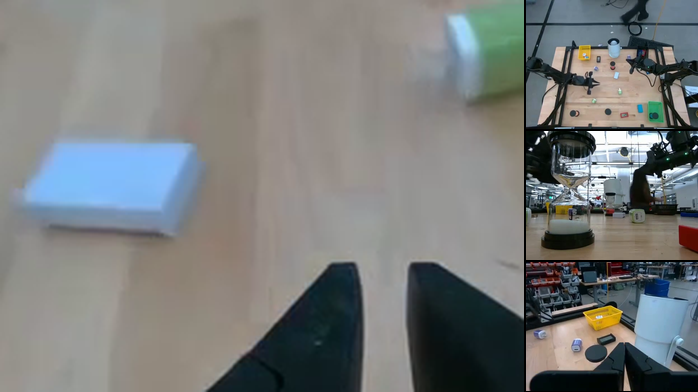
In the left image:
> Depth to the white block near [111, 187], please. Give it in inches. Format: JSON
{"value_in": 10.5}
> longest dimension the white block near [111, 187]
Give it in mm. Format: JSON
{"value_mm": 66}
